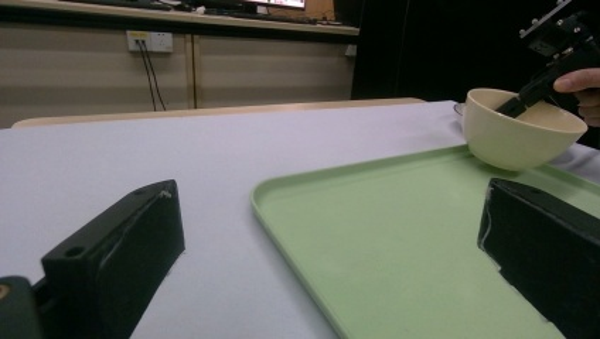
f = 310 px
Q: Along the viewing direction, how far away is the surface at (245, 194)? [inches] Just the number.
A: 10.9
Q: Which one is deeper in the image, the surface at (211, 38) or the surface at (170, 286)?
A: surface at (211, 38)
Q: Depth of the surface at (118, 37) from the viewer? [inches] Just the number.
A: 48.1
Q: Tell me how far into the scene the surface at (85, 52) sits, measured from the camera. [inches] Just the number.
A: 47.2
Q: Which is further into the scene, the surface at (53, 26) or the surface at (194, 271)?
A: surface at (53, 26)
